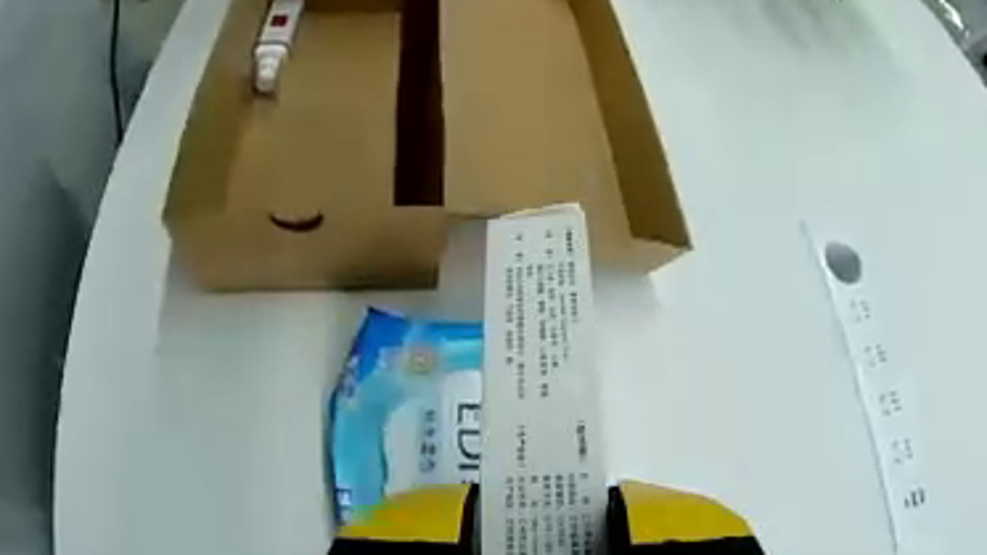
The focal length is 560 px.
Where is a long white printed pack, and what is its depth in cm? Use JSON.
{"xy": [543, 410], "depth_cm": 11.4}
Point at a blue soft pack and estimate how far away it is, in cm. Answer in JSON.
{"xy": [390, 410], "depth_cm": 26.6}
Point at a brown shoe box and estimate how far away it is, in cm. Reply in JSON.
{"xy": [318, 133], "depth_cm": 38.5}
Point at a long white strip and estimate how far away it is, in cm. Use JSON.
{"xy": [874, 384], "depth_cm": 37.4}
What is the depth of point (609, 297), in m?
0.369
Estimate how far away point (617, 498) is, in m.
0.101
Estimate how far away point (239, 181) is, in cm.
35.1
